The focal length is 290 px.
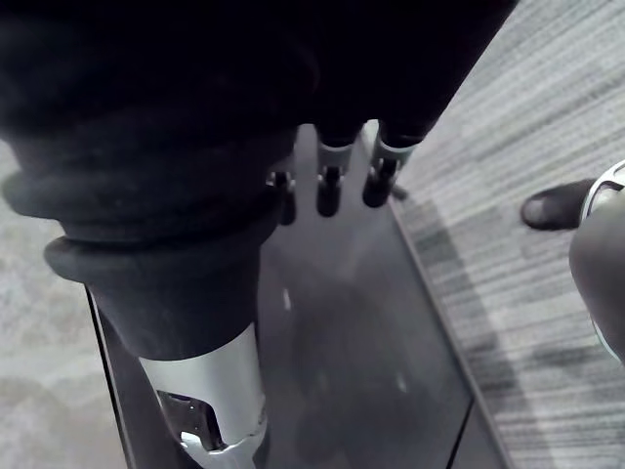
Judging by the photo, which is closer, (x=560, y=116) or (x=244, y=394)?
(x=244, y=394)

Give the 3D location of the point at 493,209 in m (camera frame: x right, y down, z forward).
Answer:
(0.351, -0.070, 0.556)

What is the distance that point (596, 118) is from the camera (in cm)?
46.1

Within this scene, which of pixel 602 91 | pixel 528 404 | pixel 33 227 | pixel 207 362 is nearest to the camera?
pixel 207 362

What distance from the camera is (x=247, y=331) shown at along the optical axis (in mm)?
71

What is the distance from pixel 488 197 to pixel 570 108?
0.586 ft

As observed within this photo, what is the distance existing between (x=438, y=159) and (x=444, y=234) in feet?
0.51

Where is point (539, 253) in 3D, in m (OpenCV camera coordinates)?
(0.405, 0.011, 0.515)

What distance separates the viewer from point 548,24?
0.49m

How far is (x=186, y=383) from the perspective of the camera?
0.06 meters

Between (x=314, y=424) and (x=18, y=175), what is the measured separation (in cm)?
18.7

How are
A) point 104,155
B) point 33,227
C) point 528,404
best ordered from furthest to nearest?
point 528,404 → point 33,227 → point 104,155

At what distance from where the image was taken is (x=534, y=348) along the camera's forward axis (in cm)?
52.6

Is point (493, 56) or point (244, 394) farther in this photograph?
point (493, 56)

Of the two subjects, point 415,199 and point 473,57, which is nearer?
point 473,57

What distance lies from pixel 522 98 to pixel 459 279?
1.132 ft

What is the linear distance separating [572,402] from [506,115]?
509mm

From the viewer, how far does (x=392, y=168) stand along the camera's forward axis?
163mm

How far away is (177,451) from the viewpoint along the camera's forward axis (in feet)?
0.36

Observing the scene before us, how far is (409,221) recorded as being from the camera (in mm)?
662

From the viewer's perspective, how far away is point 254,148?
55 mm

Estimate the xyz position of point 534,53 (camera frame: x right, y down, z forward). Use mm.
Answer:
(393, -334, 505)

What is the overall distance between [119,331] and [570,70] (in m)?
0.70
